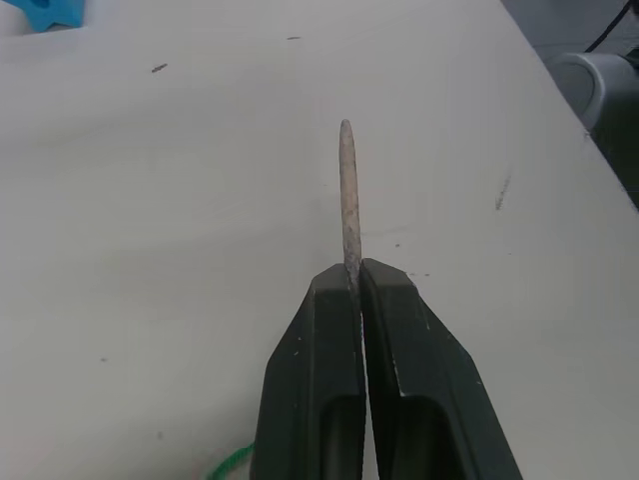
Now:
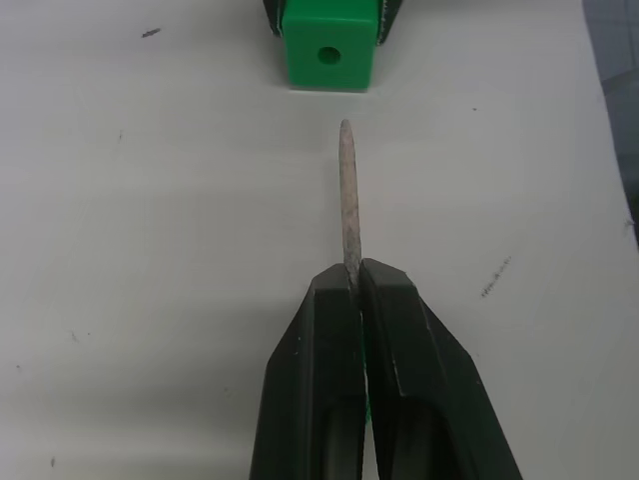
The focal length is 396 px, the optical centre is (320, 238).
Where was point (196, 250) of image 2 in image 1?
[248, 223]
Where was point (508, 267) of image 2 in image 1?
[509, 183]
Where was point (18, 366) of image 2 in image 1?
[105, 356]
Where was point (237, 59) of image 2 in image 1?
[240, 75]
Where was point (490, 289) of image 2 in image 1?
[501, 202]
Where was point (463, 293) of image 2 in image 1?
[481, 209]
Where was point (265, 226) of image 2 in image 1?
[303, 192]
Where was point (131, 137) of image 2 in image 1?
[163, 149]
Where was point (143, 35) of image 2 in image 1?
[152, 71]
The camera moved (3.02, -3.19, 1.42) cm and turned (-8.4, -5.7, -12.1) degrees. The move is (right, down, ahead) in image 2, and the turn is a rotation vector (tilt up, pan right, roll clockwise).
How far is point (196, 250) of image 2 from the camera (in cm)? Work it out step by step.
Same point in image 1: (248, 223)
Lens distortion: small
With the camera's turn undone = (248, 223) rotated by (8.4, 5.7, 12.1) degrees = (298, 154)
Disparity in x = 298 - 196 = 102 px
Pixels from centre = 298 - 320 = -22 px
Depth = (focal length * move right - pixels from centre * move ahead) / disparity = (396 * 3.02 - (-22) * 1.42) / 102 = (1195.92 - (-31.24)) / 102 = 1227.16 / 102 = 12.0 cm
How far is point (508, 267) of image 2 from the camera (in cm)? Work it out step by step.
Same point in image 1: (509, 183)
Lens distortion: small
With the camera's turn undone = (509, 183) rotated by (8.4, 5.7, 12.1) degrees = (580, 167)
Disparity in y = 167 - 267 = -100 px
Pixels from centre = 167 - 238 = -71 px
Depth = (focal length * move down - pixels from centre * move ahead) / disparity = (396 * (-3.19) - (-71) * 1.42) / (-100) = (-1263.24 - (-100.82)) / (-100) = -1162.42 / (-100) = 11.6 cm
